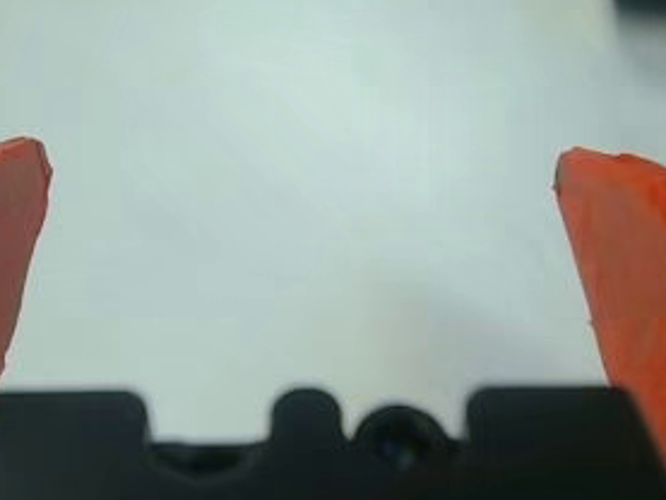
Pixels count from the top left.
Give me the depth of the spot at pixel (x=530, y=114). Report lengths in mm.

182 millimeters

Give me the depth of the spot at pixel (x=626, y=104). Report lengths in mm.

176 millimeters

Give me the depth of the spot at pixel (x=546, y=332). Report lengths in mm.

163 millimeters

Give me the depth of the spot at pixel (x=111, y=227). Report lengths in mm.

208 millimeters

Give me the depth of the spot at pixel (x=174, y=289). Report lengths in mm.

195 millimeters

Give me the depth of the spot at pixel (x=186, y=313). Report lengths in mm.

191 millimeters

